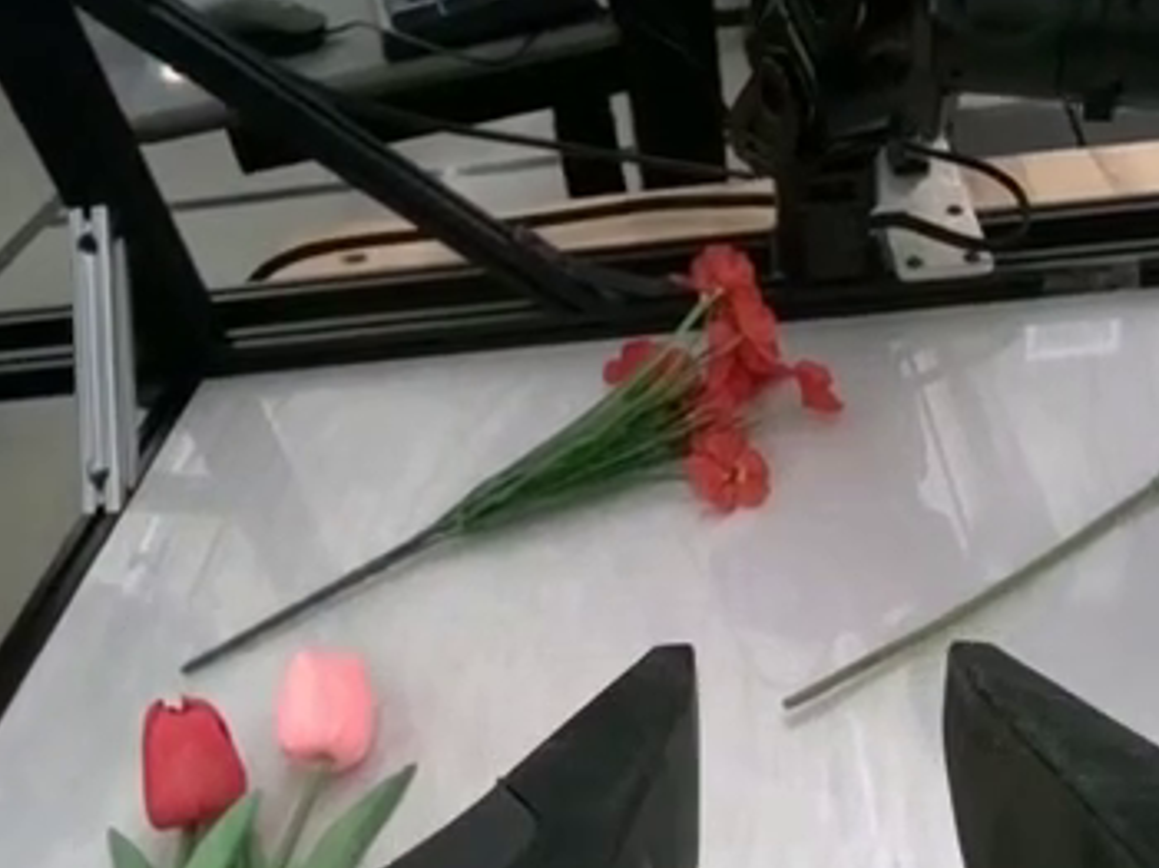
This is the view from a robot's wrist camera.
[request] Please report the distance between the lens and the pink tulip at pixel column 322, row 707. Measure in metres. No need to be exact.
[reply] Roughly 0.38 metres.
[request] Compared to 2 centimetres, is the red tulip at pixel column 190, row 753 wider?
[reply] Yes.
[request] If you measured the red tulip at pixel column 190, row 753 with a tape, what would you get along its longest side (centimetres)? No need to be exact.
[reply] Roughly 4 centimetres.
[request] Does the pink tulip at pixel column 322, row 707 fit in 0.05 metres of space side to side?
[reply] Yes.
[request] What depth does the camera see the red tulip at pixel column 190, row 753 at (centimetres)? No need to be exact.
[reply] Roughly 36 centimetres.
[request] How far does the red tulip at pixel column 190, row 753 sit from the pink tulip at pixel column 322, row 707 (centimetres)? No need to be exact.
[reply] Roughly 4 centimetres.
